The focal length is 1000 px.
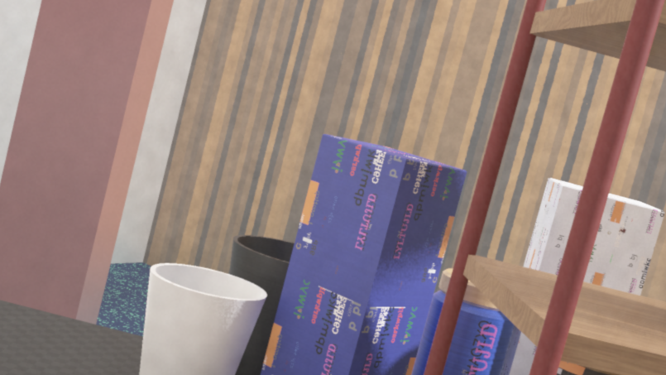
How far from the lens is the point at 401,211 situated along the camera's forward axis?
2.001 feet

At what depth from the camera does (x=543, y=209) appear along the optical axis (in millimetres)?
739

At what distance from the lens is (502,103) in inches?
22.44

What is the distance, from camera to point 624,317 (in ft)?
1.613

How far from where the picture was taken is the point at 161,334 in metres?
0.621

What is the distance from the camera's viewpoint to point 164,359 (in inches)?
24.50

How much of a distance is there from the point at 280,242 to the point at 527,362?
207 millimetres

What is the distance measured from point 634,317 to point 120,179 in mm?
1536

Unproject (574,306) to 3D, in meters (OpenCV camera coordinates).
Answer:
(0.098, 0.048, 0.405)

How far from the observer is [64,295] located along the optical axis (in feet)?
6.059

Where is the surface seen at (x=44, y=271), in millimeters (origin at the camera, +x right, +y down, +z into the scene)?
(-531, 154, 1843)

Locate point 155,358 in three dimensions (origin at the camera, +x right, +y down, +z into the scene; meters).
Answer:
(-0.111, 0.107, 0.626)

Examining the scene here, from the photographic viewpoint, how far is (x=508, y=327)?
0.702m

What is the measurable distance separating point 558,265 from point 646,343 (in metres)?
0.255

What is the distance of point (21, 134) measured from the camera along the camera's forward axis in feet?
5.969

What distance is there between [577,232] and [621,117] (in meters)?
0.049
